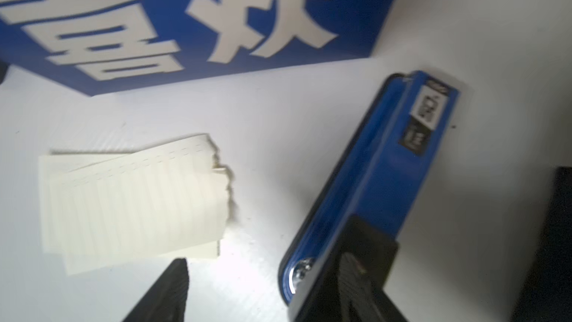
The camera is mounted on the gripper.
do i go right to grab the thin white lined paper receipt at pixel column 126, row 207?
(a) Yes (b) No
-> b
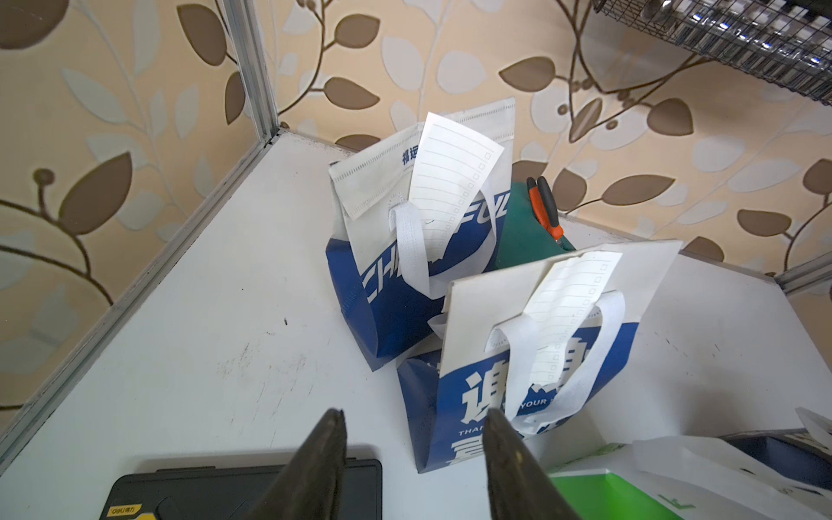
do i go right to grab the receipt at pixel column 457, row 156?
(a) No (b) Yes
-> b
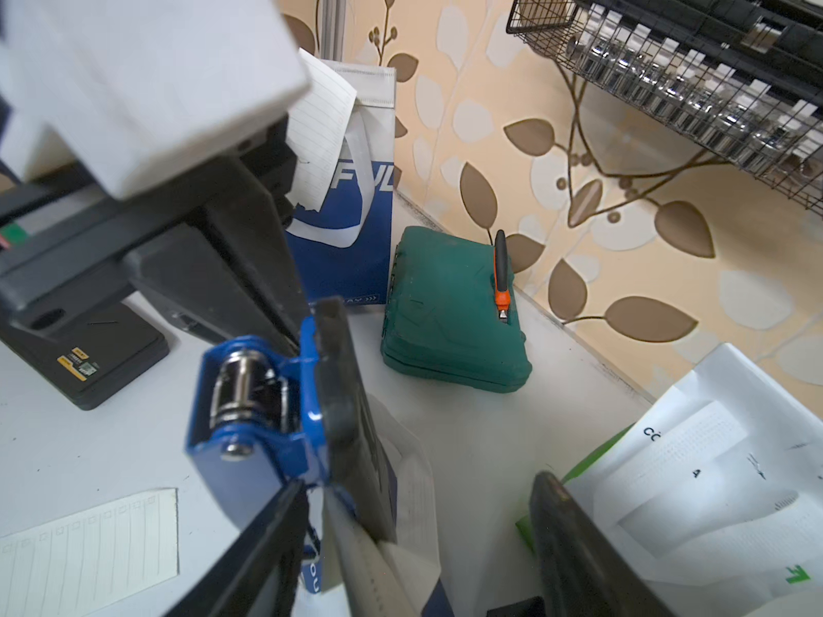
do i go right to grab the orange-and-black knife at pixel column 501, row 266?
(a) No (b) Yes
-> b
